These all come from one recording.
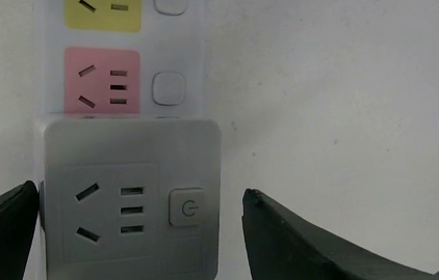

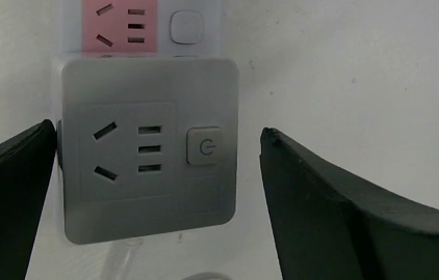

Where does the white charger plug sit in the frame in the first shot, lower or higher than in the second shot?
lower
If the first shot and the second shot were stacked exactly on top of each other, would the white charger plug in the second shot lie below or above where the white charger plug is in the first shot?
above
